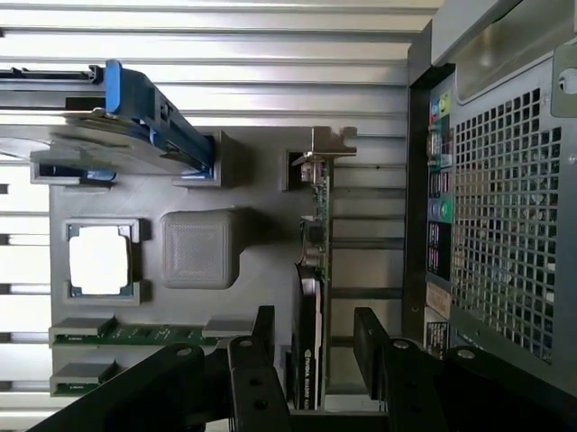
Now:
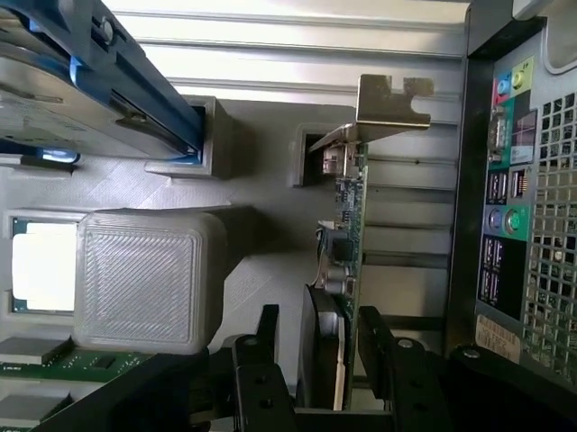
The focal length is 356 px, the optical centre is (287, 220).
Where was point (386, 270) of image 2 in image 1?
[357, 252]
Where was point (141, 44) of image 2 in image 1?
[159, 85]
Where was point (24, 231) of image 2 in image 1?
[77, 235]
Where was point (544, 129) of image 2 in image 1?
[457, 142]
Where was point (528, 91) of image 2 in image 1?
[448, 114]
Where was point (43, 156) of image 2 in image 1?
[87, 176]
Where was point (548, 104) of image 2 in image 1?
[458, 125]
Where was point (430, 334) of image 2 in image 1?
[394, 301]
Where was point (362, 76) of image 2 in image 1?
[314, 127]
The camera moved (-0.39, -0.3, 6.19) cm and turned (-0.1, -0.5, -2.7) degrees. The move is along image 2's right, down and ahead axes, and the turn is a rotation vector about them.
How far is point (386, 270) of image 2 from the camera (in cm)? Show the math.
In image 1: (357, 252)
Lens distortion: small
Corrected for the turn = (357, 252) rotated by (0.1, 0.5, 2.7) degrees = (359, 255)
Disparity in x = 359 - 386 = -27 px
Pixels from centre = 359 - 287 = 72 px
Depth = (focal length × move right - pixels from centre × move ahead) / disparity = (356 × (-0.39) - 72 × 6.19) / (-27) = (-138.84 - 445.68) / (-27) = -584.52 / (-27) = 21.6 cm
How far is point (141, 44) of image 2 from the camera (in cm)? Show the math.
In image 1: (159, 85)
Lens distortion: small
Corrected for the turn = (159, 85) rotated by (0.1, 0.5, 2.7) degrees = (169, 79)
Disparity in y = 79 - 44 = 35 px
Pixels from centre = 79 - 220 = -141 px
Depth = (focal length × move down - pixels from centre × move ahead) / disparity = (356 × (-0.3) - (-141) × 6.19) / 35 = (-106.8 - (-872.79)) / 35 = 765.99 / 35 = 21.9 cm
